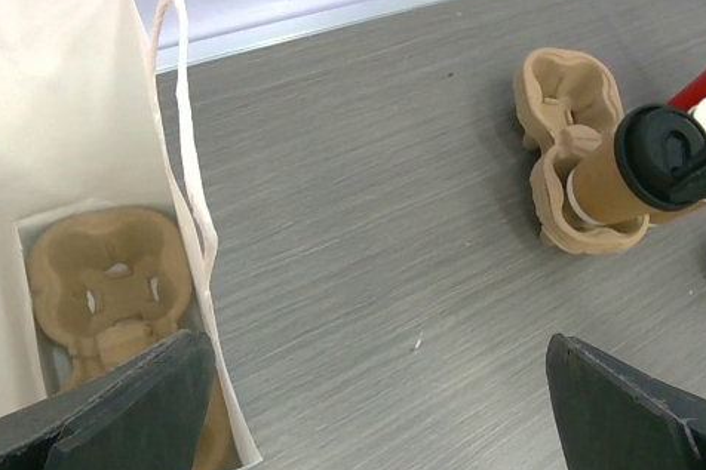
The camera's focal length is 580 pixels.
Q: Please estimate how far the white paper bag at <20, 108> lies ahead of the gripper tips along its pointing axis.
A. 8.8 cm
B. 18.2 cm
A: B
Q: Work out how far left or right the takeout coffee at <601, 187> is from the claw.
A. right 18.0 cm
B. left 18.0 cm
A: A
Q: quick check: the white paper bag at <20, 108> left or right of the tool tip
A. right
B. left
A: B
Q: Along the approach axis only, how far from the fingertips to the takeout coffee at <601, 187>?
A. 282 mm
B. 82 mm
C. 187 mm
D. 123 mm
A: A
